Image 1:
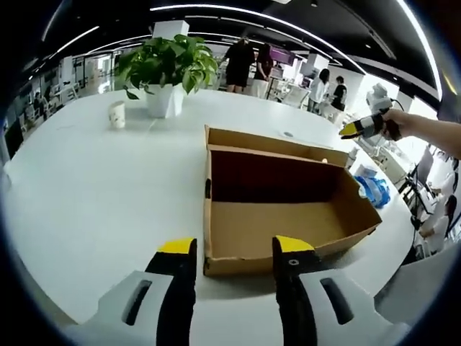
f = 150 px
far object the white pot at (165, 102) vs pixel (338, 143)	Pixel (338, 143).
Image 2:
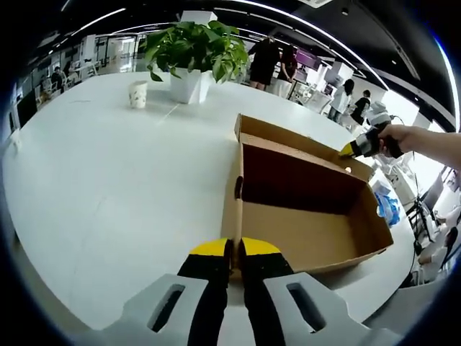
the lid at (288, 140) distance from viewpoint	34.1 cm.
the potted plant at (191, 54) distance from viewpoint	31.5 cm.
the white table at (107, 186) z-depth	18.7 cm.
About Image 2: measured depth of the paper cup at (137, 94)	34.2 cm.
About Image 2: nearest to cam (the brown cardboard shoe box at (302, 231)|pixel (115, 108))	The brown cardboard shoe box at (302, 231).
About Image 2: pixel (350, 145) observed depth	29.9 cm.
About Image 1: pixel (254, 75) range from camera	247.2 cm.
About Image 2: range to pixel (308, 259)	17.6 cm.
